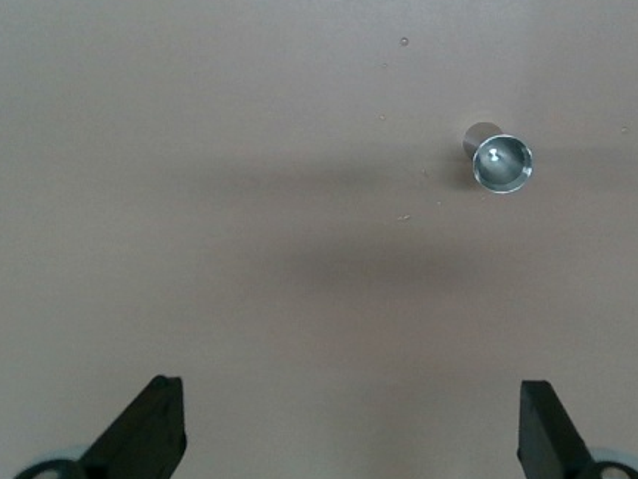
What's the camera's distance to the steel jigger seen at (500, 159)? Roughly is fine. 48 cm.
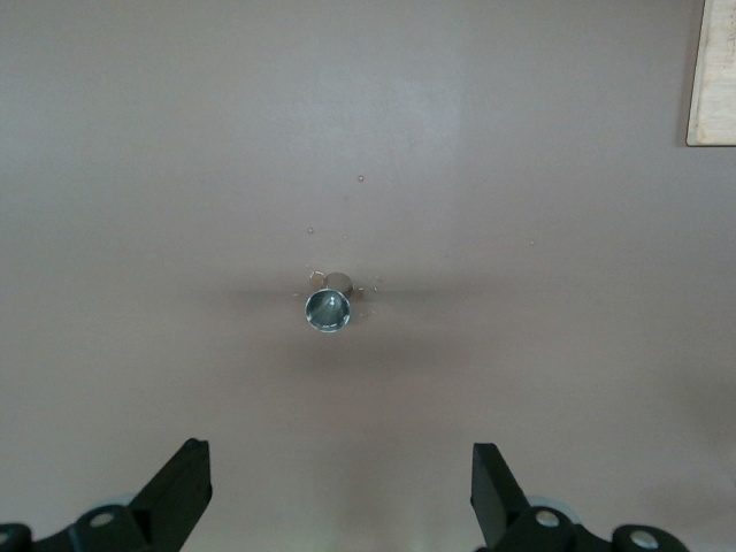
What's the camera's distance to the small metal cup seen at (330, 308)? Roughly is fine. 51 cm.
